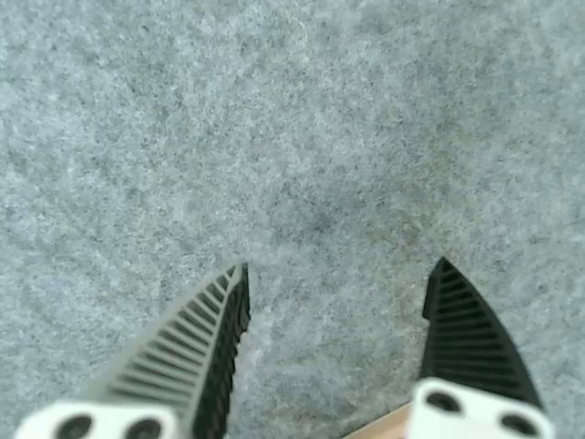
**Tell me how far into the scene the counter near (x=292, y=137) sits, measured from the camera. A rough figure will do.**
17 centimetres

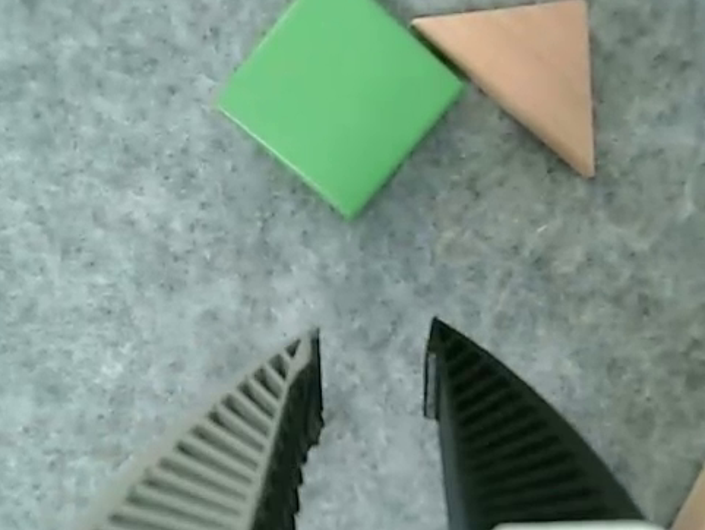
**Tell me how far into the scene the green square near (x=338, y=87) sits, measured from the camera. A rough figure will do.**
13 centimetres

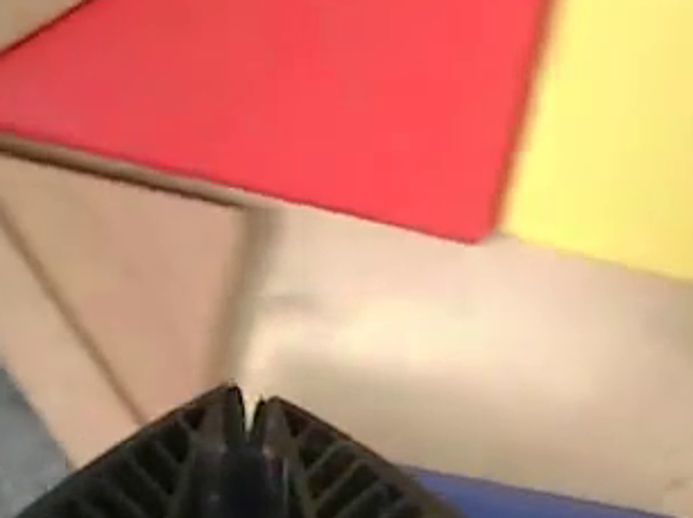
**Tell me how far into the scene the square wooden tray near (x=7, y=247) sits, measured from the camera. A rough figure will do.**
12 centimetres

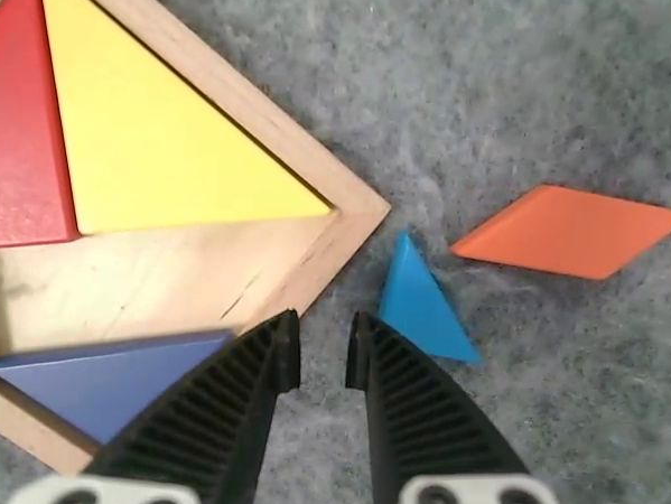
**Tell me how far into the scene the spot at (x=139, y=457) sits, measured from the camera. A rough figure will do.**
8 centimetres

